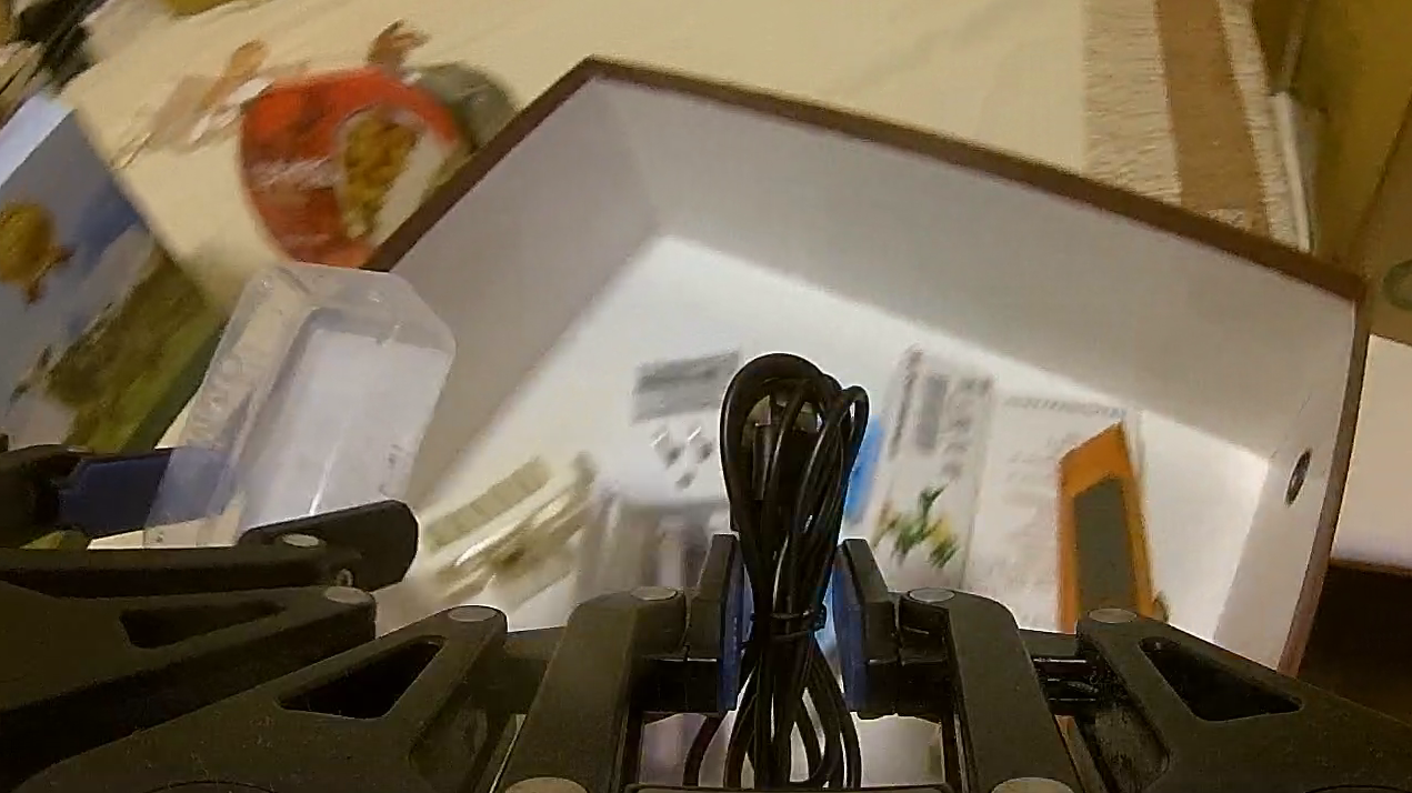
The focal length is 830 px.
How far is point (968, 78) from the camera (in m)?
0.498
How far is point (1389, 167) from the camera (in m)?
0.320
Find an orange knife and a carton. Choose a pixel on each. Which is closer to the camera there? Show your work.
Orange knife: pixel (1099, 522), depth ≈ 25.8 cm
Carton: pixel (929, 471), depth ≈ 30.0 cm
Comparison: 25.8 < 30.0
Closer: orange knife
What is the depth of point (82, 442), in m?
0.371
